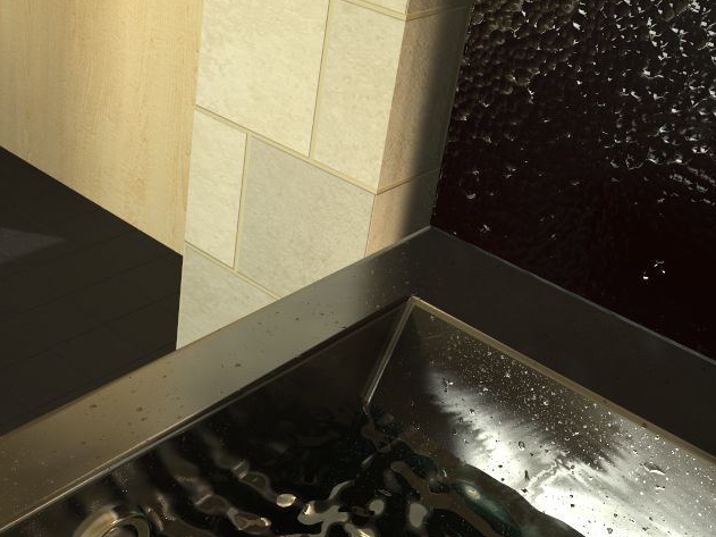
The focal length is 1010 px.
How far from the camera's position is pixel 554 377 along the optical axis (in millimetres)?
1090

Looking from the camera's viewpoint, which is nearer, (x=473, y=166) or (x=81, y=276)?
(x=473, y=166)

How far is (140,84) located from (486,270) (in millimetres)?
1553

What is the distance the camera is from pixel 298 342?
107 cm

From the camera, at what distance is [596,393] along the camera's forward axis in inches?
42.1

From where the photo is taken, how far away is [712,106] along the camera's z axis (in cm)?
135

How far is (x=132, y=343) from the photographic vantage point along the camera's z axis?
2.29 metres

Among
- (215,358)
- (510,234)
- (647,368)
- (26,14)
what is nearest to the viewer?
(215,358)

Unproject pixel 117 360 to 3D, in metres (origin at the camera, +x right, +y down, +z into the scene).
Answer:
(-0.54, 0.20, 2.23)

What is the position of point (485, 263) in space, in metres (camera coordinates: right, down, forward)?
(0.16, -0.01, 1.28)

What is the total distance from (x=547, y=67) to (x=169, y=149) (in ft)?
4.34

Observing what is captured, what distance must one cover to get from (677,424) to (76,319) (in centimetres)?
162

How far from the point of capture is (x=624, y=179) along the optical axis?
1459 mm

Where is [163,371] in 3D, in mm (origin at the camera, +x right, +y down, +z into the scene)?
(-191, 102, 990)

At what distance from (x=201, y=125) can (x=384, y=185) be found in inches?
17.3

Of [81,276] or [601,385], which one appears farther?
[81,276]

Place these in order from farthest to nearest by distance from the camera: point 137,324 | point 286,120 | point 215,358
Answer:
point 137,324
point 286,120
point 215,358

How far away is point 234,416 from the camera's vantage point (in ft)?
3.24

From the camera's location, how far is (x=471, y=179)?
1.62 meters

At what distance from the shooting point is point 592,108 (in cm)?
145

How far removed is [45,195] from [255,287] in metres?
1.11

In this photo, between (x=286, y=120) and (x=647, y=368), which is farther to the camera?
(x=286, y=120)

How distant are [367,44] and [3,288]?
123cm
